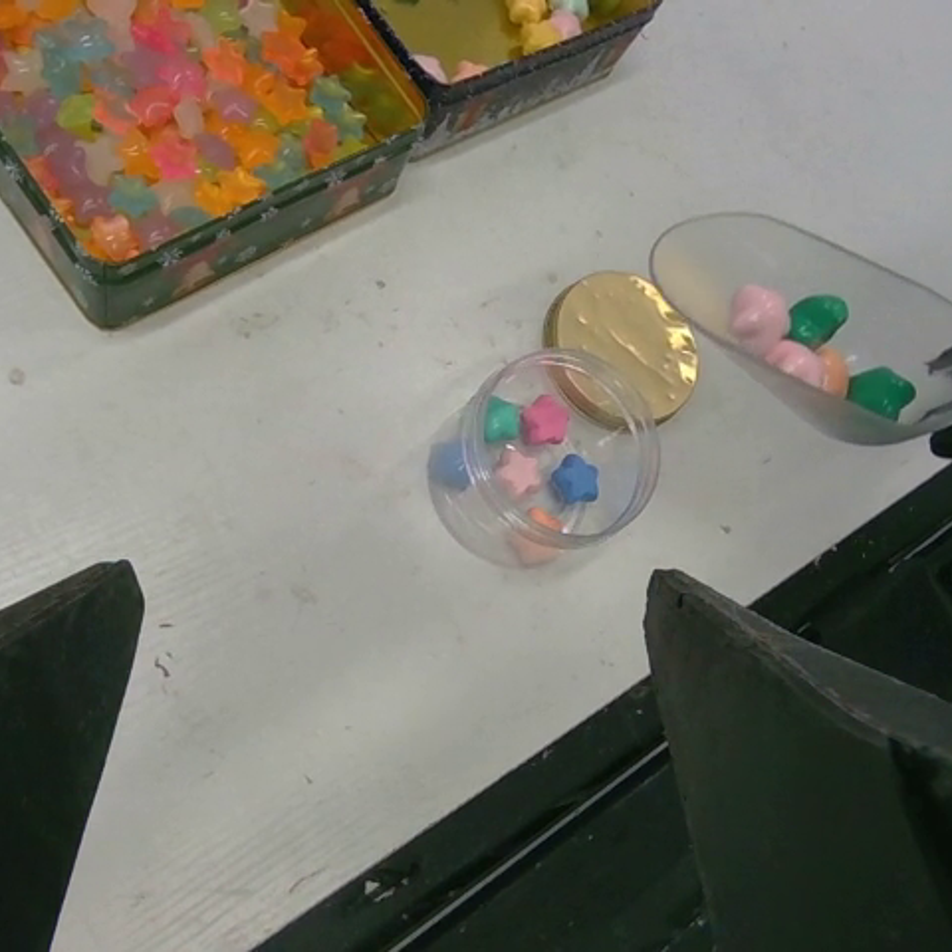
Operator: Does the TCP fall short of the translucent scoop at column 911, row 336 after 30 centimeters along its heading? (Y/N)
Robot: N
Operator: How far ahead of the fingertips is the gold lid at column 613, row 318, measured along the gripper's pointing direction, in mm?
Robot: 261 millimeters
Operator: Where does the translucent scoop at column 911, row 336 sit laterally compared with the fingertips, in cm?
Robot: right by 16.7 centimeters
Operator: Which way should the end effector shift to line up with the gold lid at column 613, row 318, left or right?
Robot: right
